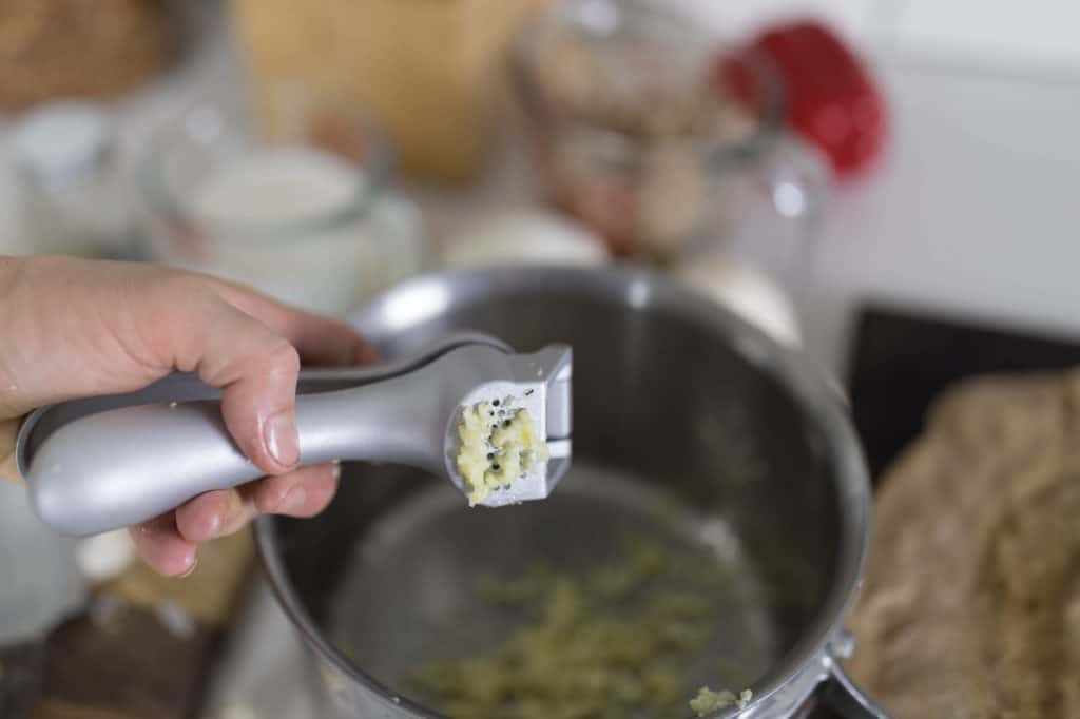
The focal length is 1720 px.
Which is farther out, the silver garlic press near (332, 423) or the red jar lid near (817, 92)?
Answer:
red jar lid
what is distance of the minced garlic near (496, 447) to the camera
(in cm) Number only.
Answer:
53.9
What is the depth separation between the spot at pixel (1055, 513) and the canister lid near (62, 142), the farther of the two in cm? Number only.
Answer:
13.2
